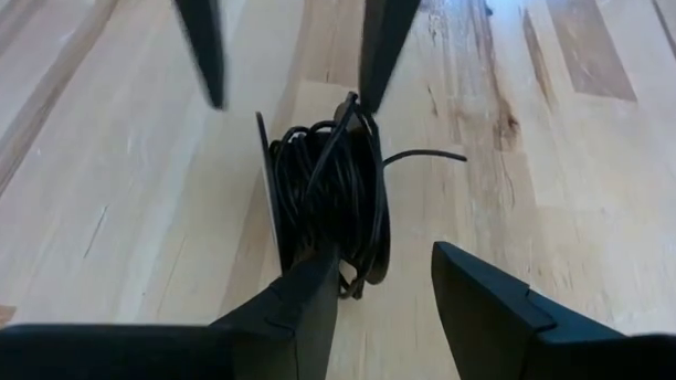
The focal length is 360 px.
(1) What distance is pixel (55, 223) from the camera at?
A) 0.152 m
B) 0.318 m
Solution: A) 0.152 m
(2) Give me the range from the camera to pixel (194, 204).
A) 0.163 m
B) 0.336 m
C) 0.079 m
Solution: A) 0.163 m
(3) Which of the two, pixel (547, 18) or pixel (549, 249), is further from the camera?
A) pixel (547, 18)
B) pixel (549, 249)
Solution: A) pixel (547, 18)
(4) So how far is pixel (549, 249) from pixel (547, 18)?
A) 0.192 m
B) 0.358 m
Solution: A) 0.192 m
(5) pixel (488, 162) vs pixel (324, 137), which is further away
A) pixel (488, 162)
B) pixel (324, 137)
Solution: A) pixel (488, 162)
